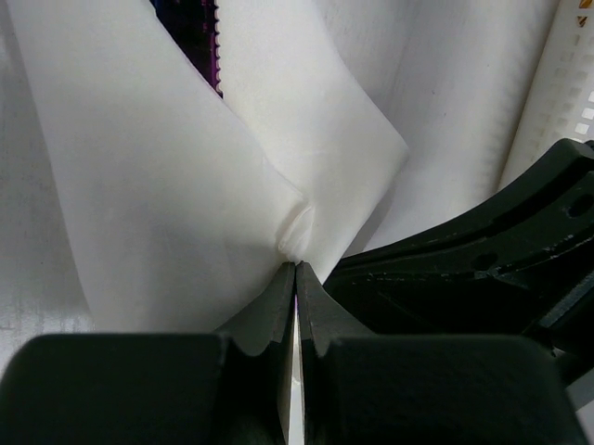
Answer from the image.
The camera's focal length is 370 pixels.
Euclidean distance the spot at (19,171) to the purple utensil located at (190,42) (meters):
0.049
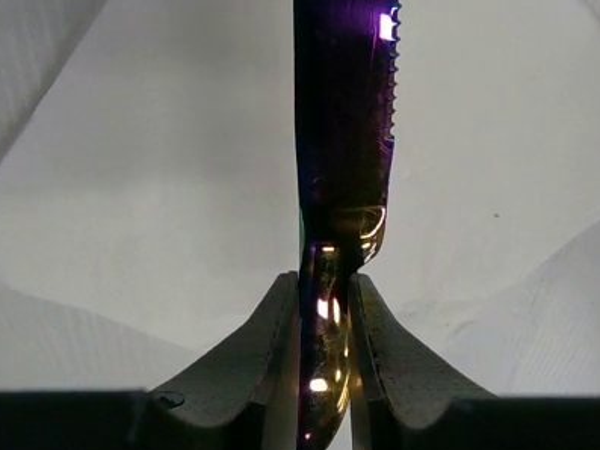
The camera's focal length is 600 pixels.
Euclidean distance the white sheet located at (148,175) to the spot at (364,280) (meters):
0.101
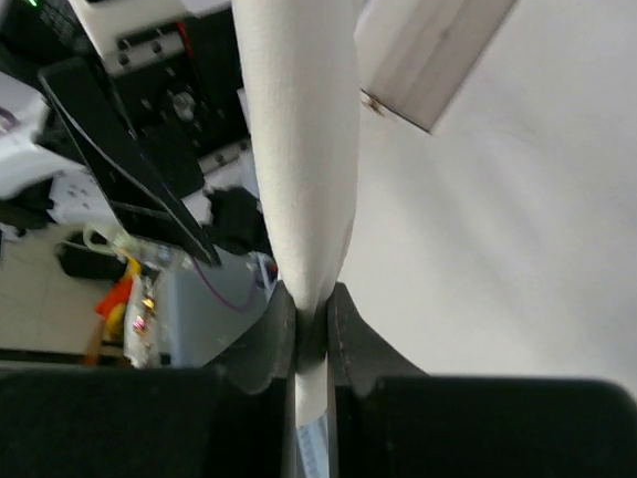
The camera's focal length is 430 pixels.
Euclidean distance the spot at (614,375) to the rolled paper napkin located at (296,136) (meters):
0.338
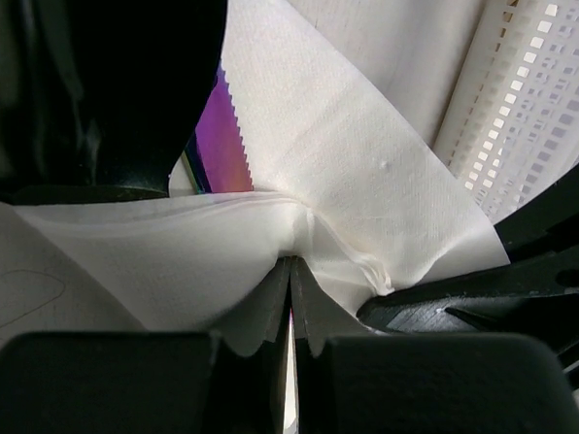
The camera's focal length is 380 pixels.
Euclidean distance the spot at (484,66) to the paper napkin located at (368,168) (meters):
0.241
